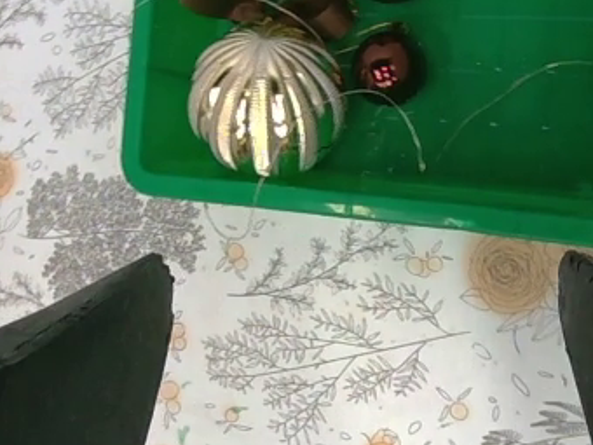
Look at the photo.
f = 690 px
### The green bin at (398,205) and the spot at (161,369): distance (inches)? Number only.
6.5

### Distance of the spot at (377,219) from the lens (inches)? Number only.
11.7

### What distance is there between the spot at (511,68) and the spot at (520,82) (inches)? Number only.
0.3

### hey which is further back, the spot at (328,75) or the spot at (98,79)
spot at (98,79)

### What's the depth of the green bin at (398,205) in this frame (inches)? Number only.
11.4

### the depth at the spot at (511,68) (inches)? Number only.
12.7

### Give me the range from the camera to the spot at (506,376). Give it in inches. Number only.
13.2

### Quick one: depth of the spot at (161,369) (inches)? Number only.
5.8

